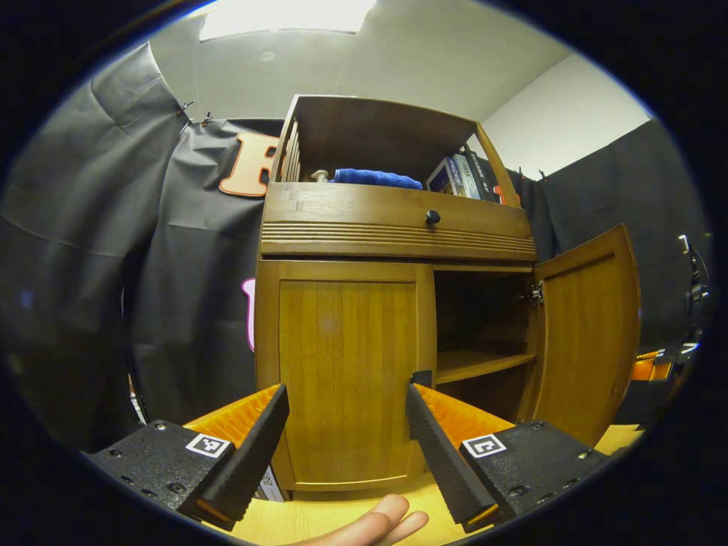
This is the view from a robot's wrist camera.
The additional distance from the camera to point 484,227, beyond point 390,385, is 0.085 m.
Measured from the camera, the closer of point 197,435 and point 500,137 is point 197,435.
Looking at point 191,169 and point 474,201, what sits nearer the lens is point 474,201.
distance from point 474,201 to point 500,137 is roughly 1.597 m
distance from point 484,227 to point 197,435 is roughly 0.477 m
